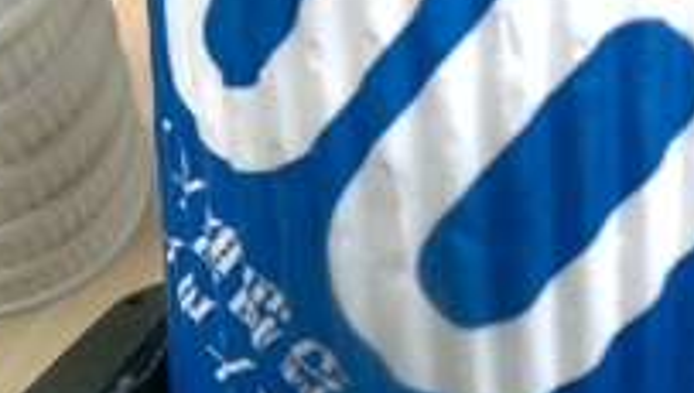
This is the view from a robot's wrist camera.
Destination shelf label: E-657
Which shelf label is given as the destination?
Shelf E-657
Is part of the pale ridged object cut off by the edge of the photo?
Yes, it runs off the left side of the photo.
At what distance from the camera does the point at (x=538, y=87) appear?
1.9in or so.
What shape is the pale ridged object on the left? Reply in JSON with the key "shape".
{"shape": "round"}
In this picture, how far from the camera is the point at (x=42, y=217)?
It's roughly 6.2in from the lens.
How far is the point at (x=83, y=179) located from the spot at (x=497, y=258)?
About 5.2in.
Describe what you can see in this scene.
A blue object with large white rounded markings and smaller white characters fills most of the view, and its surface has vertical ridges. To its left is a pale, round, ridged object on a light tan surface. A dark piece, probably part of the gripper, shows at the bottom left.
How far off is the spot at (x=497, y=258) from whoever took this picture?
Close to 1.9in.
